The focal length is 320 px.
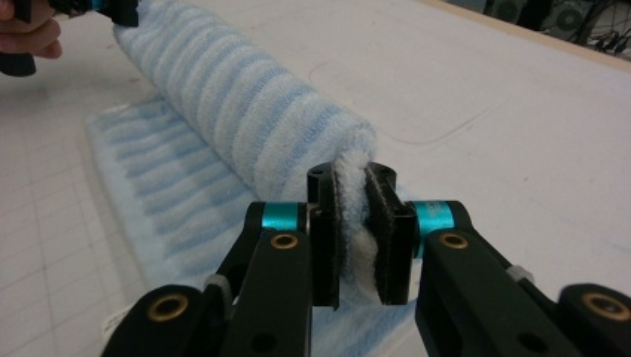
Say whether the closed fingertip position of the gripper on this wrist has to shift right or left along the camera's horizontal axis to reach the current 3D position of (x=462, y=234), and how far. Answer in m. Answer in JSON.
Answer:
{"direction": "right", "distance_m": 0.023}

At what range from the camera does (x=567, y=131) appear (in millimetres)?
236

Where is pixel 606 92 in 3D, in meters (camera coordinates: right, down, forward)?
(0.242, -0.071, 0.267)

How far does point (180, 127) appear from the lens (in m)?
0.255

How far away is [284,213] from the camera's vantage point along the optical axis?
8.2cm

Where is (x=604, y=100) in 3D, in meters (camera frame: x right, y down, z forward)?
(0.235, -0.063, 0.260)

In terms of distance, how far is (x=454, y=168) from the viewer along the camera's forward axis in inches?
8.44

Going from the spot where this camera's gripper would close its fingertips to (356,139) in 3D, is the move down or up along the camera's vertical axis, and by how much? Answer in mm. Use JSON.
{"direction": "up", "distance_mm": 20}

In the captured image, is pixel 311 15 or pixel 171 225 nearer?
pixel 171 225

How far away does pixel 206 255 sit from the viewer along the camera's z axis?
0.175 m

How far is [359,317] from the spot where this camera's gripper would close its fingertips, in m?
0.061

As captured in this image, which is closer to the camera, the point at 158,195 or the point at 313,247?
the point at 313,247

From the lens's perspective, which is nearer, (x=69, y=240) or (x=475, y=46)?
(x=69, y=240)

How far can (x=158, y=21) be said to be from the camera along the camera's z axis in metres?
0.212

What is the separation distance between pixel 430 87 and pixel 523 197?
5.08 inches

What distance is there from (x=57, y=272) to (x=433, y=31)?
0.394 m

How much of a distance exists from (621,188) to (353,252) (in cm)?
20.9

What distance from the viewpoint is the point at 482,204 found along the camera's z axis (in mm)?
193

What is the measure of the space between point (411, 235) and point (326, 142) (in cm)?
6.2

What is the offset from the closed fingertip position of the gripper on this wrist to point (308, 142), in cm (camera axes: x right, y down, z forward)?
(-1.1, -2.2, 2.4)

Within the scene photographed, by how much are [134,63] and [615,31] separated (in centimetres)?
217.7

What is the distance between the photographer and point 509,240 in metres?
0.176

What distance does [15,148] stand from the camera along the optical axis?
247mm

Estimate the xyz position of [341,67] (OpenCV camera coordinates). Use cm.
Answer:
(2.6, -10.7, 31.3)

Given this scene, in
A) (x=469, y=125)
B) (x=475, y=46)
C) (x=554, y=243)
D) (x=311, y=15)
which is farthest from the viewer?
(x=311, y=15)

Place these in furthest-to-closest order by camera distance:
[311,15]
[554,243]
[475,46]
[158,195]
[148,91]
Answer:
[311,15], [475,46], [148,91], [158,195], [554,243]

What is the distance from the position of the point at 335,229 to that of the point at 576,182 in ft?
0.667
